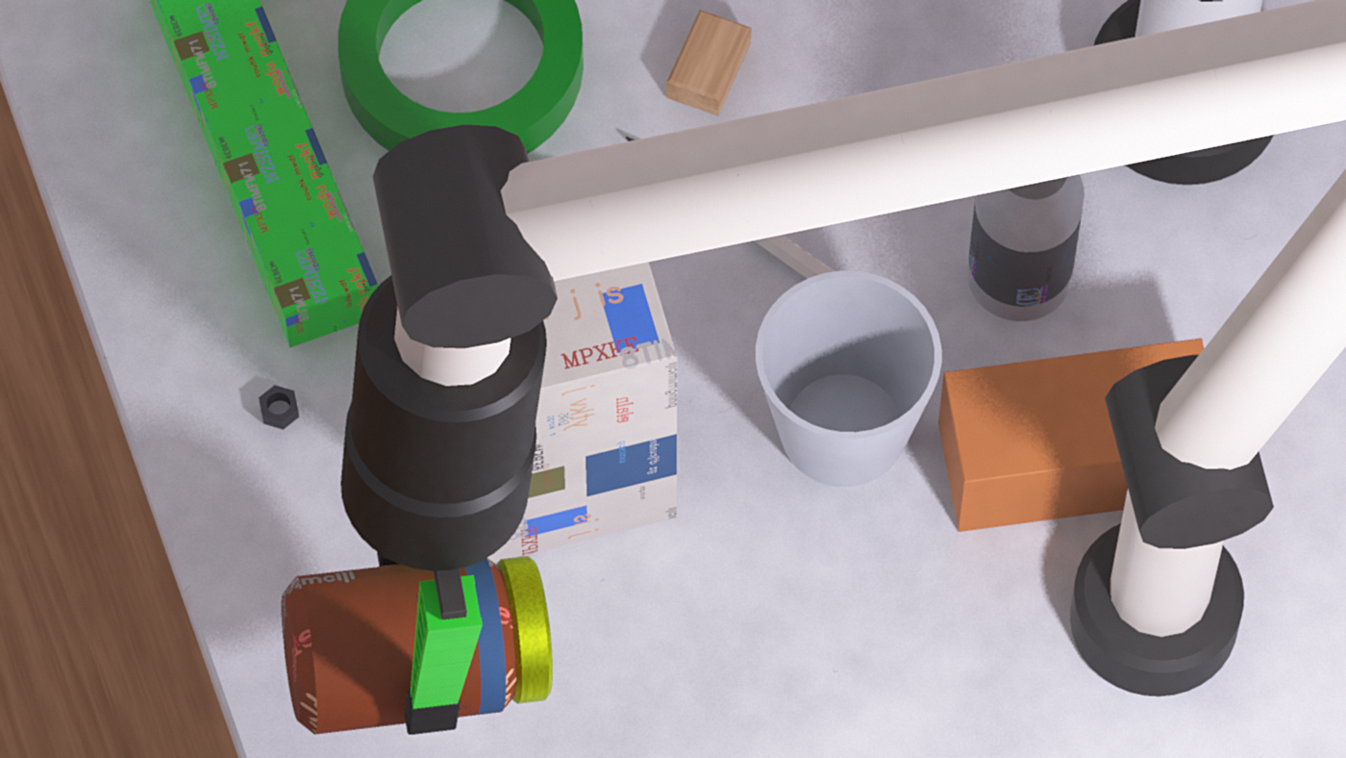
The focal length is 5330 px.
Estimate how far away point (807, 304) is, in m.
2.303
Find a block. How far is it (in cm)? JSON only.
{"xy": [709, 63], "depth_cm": 240.5}
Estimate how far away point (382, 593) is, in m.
2.142
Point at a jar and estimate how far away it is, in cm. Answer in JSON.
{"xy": [375, 639], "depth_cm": 213.3}
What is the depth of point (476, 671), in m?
2.142
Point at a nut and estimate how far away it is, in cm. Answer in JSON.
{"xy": [275, 396], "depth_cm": 234.8}
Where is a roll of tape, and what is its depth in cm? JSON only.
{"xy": [412, 118], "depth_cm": 238.6}
